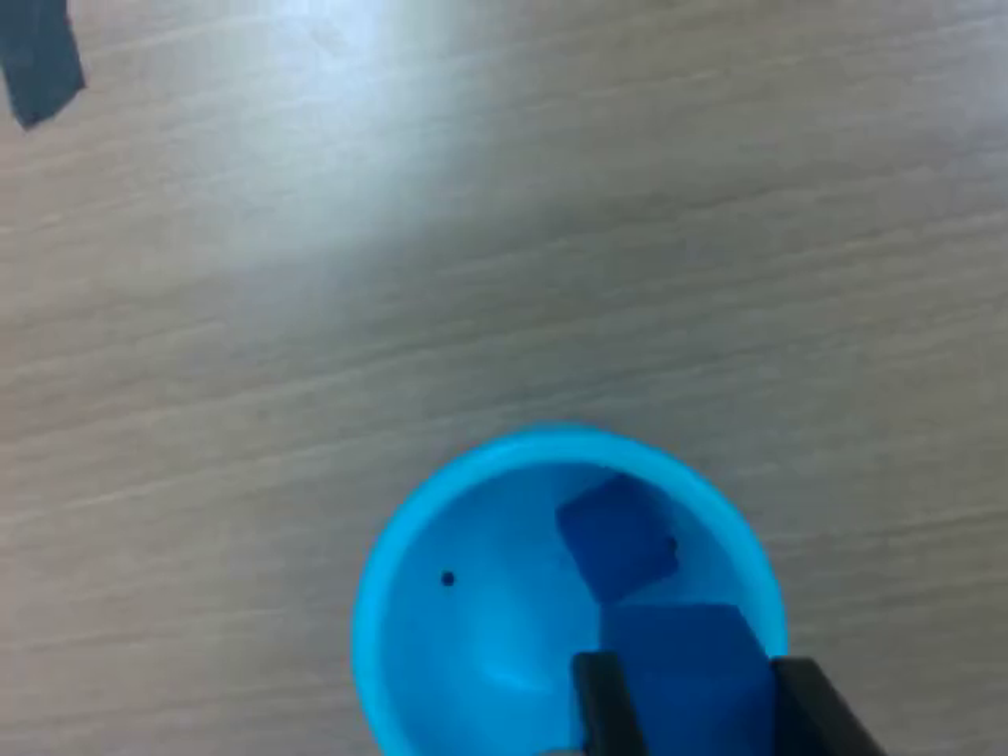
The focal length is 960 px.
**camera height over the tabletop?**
About 28.7 cm.

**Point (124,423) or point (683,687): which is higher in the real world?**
Point (683,687).

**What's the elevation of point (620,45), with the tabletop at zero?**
About 0.0 cm.

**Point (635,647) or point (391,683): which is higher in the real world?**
Point (635,647).

